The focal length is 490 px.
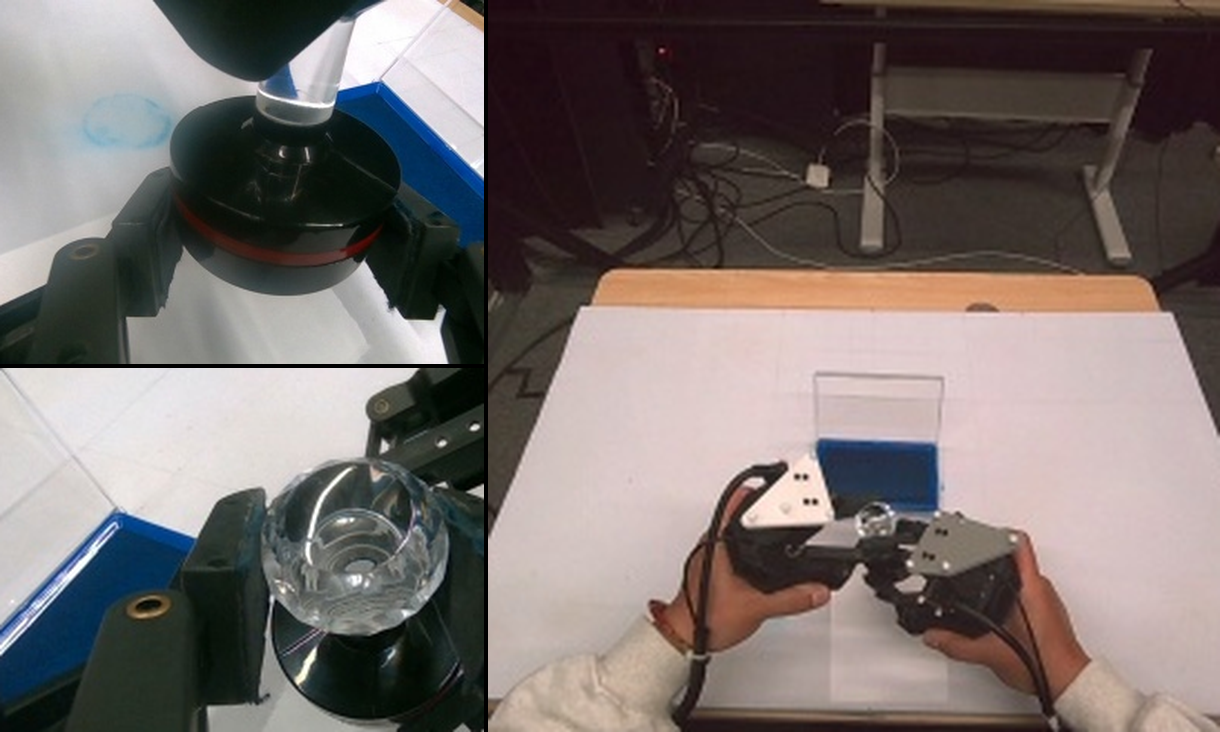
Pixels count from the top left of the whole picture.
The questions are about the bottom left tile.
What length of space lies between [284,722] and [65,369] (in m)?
0.334

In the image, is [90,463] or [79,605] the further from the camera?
[90,463]

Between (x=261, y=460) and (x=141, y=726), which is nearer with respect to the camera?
(x=141, y=726)

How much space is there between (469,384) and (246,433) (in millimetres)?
204

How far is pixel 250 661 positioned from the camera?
8.6 cm

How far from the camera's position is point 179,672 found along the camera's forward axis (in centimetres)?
6.5

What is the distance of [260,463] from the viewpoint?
1.013ft

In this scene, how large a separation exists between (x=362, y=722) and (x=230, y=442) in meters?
0.244

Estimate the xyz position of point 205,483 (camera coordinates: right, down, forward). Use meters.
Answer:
(-0.020, -0.040, 0.302)

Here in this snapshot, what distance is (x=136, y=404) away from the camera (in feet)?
1.202

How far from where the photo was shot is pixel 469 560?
0.085 metres

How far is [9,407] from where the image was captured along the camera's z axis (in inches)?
9.28

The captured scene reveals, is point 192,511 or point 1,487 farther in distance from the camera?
point 192,511

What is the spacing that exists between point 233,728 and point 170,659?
0.485 ft

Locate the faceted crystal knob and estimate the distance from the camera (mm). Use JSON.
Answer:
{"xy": [357, 554], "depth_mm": 91}

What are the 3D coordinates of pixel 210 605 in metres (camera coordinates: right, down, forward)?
(-0.005, 0.009, 0.081)

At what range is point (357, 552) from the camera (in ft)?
0.297

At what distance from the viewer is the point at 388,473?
0.090 m
